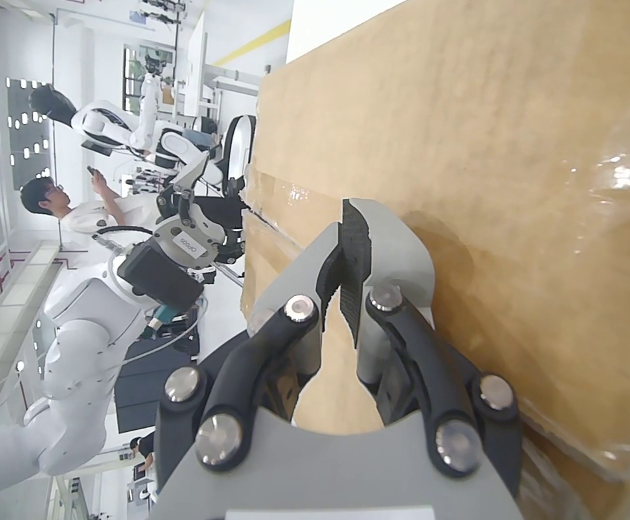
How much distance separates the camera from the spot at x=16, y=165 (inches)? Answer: The camera is 252.6 inches from the spot at x=16, y=165.
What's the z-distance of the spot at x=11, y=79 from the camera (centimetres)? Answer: Maybe 601.9 centimetres.
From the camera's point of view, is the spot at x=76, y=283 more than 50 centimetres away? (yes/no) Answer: no
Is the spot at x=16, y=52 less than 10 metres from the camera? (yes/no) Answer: yes
